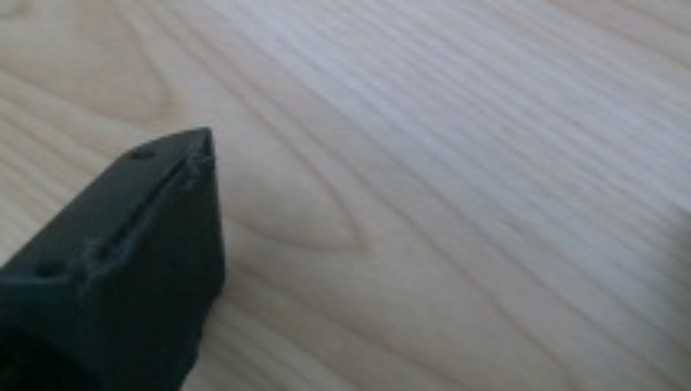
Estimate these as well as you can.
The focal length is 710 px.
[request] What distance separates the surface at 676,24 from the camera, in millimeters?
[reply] 120
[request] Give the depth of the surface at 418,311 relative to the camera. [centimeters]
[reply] 10.7
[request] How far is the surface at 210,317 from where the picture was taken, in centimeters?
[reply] 11.0
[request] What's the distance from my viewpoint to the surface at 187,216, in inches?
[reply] 3.3
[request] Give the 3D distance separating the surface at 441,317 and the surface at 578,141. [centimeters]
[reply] 3.7
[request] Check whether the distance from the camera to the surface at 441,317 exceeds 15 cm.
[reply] no
